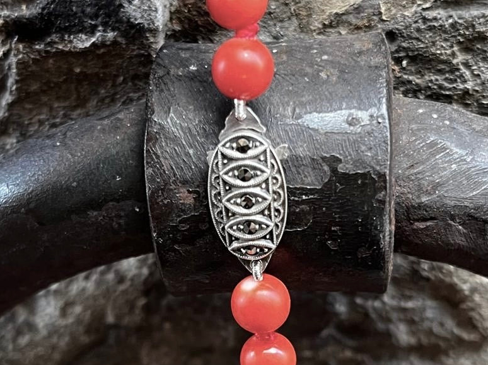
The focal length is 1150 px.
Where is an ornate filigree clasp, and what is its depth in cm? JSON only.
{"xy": [246, 190], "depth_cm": 12.2}
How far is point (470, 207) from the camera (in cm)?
12.9
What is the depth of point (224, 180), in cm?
12.3
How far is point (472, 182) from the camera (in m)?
0.129
